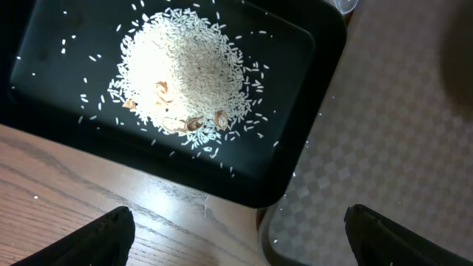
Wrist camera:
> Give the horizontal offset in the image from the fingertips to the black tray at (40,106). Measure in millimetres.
178 mm to the left
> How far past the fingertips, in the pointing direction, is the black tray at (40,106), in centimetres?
13.2 cm
